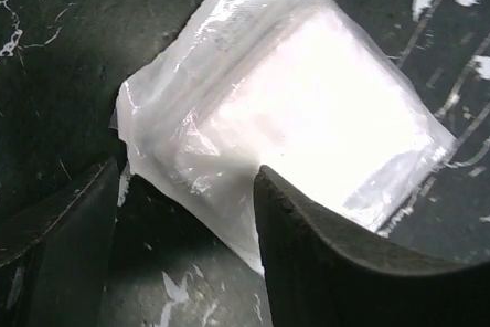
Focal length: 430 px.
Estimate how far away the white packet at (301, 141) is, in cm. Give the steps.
True span ≈ 10.7 cm
Edge pixels: (184, 28), (384, 221)
Apparent span = √((384 - 184)² + (221 - 28)²) = 278 px
Distance from the camera = focal length · true span / apparent span = 430 · 10.7 / 278 = 16.6 cm
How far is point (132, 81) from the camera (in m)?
0.150
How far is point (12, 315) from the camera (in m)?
0.065
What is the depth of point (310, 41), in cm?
15.8
